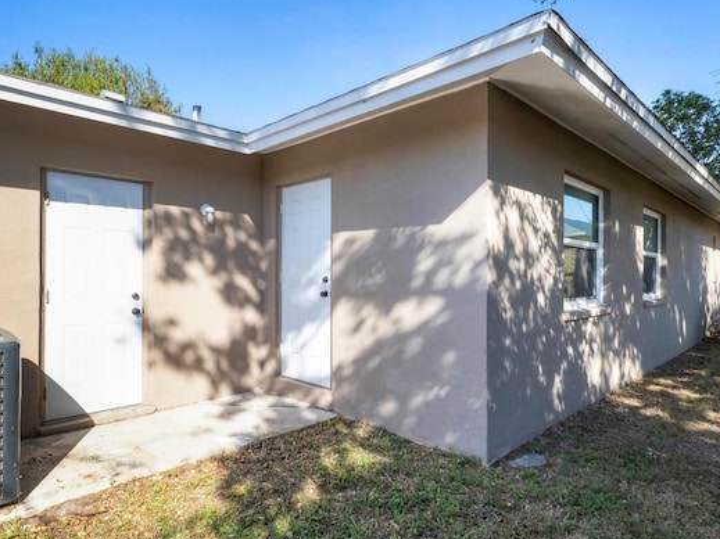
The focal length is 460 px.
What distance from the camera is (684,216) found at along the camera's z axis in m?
8.83

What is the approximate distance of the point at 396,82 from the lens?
3.33 meters

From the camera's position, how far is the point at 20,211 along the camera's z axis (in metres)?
3.54

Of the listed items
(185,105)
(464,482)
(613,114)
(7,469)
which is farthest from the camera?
(185,105)

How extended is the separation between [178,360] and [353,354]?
5.85ft

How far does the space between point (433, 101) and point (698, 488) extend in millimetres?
3323

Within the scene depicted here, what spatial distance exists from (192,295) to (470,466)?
305 centimetres

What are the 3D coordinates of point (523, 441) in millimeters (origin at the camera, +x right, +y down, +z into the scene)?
(1343, 1420, 3908)

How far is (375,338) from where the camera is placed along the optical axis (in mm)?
4160

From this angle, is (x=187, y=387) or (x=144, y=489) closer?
(x=144, y=489)

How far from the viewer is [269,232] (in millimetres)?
5229

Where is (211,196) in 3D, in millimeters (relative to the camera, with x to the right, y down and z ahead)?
(-1587, -785, 4795)

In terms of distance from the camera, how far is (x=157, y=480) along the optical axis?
301 cm

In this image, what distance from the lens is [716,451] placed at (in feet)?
13.0

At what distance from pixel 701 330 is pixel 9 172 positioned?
12.3m

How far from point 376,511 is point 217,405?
2.50m

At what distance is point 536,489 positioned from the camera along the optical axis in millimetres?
3081

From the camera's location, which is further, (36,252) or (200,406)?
(200,406)

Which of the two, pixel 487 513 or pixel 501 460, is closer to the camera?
pixel 487 513

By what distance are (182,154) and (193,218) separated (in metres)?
0.65

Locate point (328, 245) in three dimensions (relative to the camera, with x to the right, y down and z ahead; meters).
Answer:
(-0.33, -0.24, 4.65)

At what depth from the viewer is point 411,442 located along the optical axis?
3798 mm

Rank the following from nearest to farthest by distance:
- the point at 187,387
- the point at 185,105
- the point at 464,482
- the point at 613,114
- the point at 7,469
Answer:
the point at 7,469 < the point at 464,482 < the point at 613,114 < the point at 187,387 < the point at 185,105
